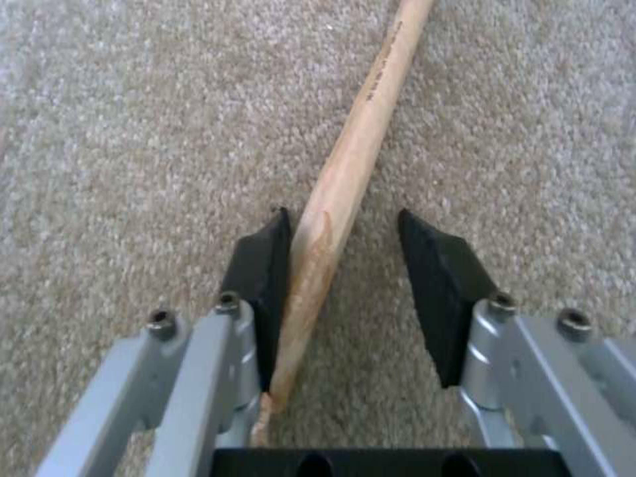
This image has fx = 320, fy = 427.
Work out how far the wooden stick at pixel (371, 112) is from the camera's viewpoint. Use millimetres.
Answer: Approximately 144 mm.
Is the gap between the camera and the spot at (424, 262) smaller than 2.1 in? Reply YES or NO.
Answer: NO
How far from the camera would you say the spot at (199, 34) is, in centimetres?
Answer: I'd estimate 17.8 cm.
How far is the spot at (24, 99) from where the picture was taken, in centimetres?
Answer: Roughly 16.4 cm from the viewpoint.
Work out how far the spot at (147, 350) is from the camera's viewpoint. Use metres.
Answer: That's 0.073 m.
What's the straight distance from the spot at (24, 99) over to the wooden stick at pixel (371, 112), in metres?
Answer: Close to 0.175 m.
